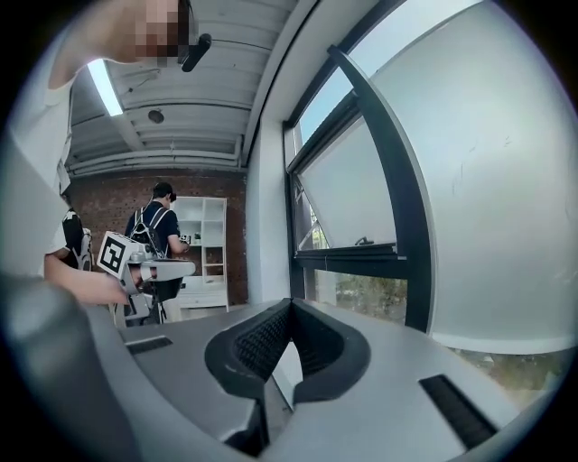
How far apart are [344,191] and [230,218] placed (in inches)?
69.72

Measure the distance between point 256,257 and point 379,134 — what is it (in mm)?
1209

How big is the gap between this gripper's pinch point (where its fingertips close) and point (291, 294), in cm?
109.1

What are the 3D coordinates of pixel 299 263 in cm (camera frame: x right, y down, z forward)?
(6.3, 26.9, 108.1)

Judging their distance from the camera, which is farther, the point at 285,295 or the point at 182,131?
the point at 182,131

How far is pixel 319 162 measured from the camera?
1007 millimetres

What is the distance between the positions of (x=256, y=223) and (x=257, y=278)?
484mm

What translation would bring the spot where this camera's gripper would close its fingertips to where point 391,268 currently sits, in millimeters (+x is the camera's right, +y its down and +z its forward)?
(372, 85, 317)

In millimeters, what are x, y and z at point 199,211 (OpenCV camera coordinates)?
(-1285, -267, 1677)

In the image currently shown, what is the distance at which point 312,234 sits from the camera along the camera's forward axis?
4.034ft

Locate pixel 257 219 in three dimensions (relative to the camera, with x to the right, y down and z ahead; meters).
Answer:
(-0.289, -0.095, 1.147)

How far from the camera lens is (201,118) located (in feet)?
4.415

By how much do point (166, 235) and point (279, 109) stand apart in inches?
64.02

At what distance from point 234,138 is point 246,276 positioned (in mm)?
2228

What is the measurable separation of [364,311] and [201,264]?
2.015m

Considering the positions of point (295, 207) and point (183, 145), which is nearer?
point (295, 207)

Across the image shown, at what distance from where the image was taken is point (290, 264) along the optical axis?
113.0 cm

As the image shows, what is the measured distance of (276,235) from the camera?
1.137 meters

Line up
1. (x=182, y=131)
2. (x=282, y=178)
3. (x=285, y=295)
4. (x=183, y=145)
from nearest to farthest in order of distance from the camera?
1. (x=285, y=295)
2. (x=282, y=178)
3. (x=182, y=131)
4. (x=183, y=145)

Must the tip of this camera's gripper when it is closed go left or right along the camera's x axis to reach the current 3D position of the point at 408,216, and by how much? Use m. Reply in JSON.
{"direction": "right", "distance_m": 0.380}

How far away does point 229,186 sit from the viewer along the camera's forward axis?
211.3cm

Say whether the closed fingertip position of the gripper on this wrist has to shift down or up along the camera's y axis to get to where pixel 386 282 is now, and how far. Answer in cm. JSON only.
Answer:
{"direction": "down", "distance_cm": 19.7}

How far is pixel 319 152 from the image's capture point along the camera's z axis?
0.929 meters

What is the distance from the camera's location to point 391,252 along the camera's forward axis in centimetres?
42.2

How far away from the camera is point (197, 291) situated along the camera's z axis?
1227 millimetres

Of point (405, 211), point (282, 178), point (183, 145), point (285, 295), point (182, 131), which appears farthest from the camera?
point (183, 145)

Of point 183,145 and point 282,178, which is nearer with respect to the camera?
point 282,178
